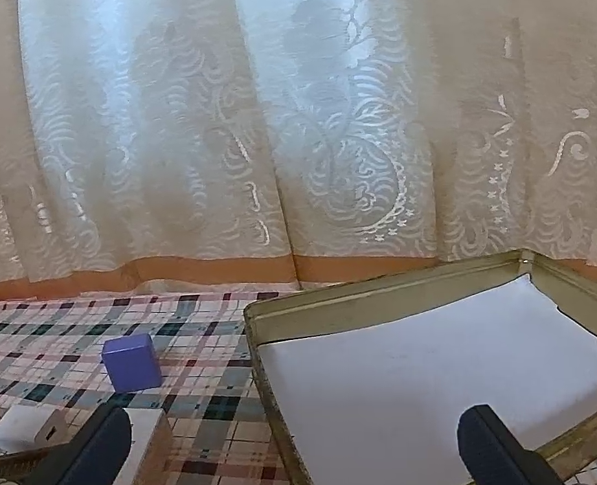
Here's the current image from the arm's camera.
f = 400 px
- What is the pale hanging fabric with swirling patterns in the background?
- A curtain
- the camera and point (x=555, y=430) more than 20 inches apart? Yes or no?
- No.
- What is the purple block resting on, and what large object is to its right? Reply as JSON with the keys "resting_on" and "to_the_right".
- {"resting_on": "plaid cloth", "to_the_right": "shallow tray"}
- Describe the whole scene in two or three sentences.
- A surface covered with a plaid cloth stands in front of a pale, patterned curtain with an orange-brown band along the bottom. On the cloth are a small purple block, a large shallow tray with a white base inside and, at the lower left, some partly visible white objects. Two dark gripper fingers show at the bottom of the view.
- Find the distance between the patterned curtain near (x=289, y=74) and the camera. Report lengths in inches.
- 14.1 inches.
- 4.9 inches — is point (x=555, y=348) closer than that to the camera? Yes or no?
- No.
